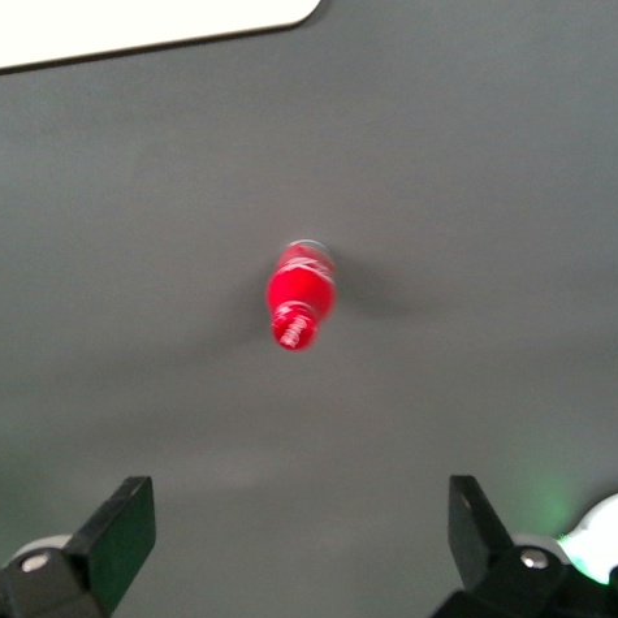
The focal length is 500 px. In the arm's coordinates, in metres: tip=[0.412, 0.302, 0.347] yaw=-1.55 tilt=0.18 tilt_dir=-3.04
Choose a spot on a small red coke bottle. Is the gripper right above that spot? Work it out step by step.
Small red coke bottle: pixel (302, 289)
Going straight down, the gripper lands at: (310, 294)
Error right in the image ≈ -0.006 m
Error up in the image ≈ 0.002 m
Image right, in the arm's axes = (cos(yaw), sin(yaw)) = (cos(-1.55), sin(-1.55)) = (0.021, -1.000)
Image up, in the arm's axes = (-sin(yaw), cos(yaw)) = (1.000, 0.021)
Move = error right * image right + error up * image up = -0.006 * (0.021, -1.000) + 0.002 * (1.000, 0.021) = (0.002, 0.006) m
Target = tip + move = (0.412, 0.302) + (0.002, 0.006) = (0.414, 0.308) m
Length of the move = sqrt(0.002^2 + 0.006^2) = 0.006 m
Lined up (within 0.02 m)? 0.006 < 0.02, so yes
